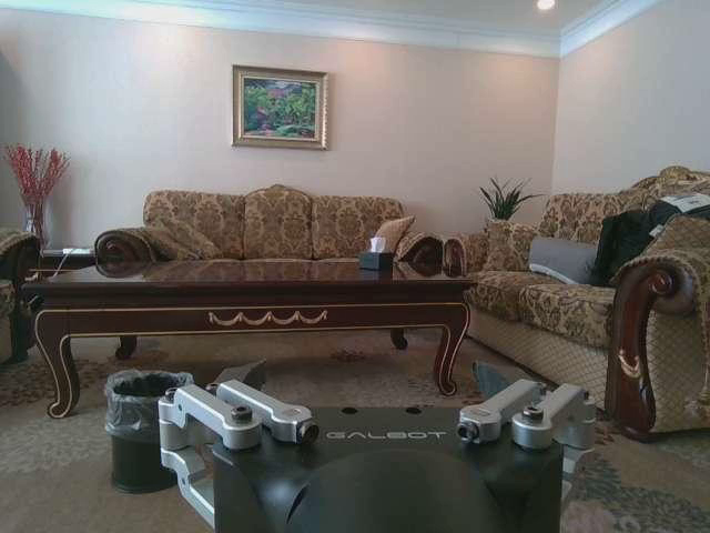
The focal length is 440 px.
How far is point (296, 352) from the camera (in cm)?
244.9
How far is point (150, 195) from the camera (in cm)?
326.7
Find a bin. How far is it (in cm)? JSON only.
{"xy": [139, 422], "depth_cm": 113.6}
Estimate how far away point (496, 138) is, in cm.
397.2
